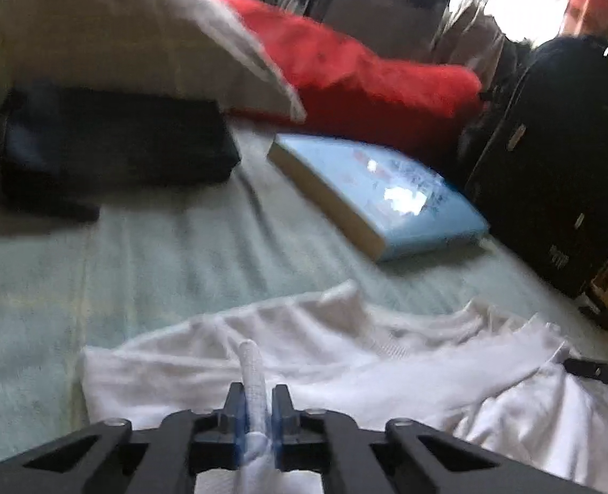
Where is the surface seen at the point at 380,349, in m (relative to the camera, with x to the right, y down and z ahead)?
(0.049, 0.064, 0.244)

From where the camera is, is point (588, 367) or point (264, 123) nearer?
point (588, 367)

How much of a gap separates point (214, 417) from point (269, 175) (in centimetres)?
32.5

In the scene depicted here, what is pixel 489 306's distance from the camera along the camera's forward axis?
0.350 meters

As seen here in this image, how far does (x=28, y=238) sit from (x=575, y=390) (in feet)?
1.492

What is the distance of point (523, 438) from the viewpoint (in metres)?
0.215

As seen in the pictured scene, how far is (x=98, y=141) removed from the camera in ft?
0.866

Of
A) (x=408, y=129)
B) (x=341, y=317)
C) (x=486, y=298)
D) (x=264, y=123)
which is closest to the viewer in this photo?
(x=341, y=317)

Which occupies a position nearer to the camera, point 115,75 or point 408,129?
point 115,75

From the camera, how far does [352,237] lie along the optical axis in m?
0.365

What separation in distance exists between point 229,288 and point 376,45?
168.1 cm

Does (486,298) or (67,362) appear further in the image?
(486,298)

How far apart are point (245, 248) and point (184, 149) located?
0.343ft

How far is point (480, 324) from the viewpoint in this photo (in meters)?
0.329

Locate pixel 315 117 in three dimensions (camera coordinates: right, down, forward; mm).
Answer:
(19, -190, 563)

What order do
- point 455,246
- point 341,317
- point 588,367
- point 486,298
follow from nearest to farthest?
point 341,317 → point 588,367 → point 486,298 → point 455,246

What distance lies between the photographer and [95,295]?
0.193 meters

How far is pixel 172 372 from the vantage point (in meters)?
0.158

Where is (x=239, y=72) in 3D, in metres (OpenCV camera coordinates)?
(-0.060, -0.179, 0.375)

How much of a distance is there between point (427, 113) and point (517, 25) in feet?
6.440

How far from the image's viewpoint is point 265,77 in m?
0.395

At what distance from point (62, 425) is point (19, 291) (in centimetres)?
8.4

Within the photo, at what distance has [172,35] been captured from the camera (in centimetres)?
33.3
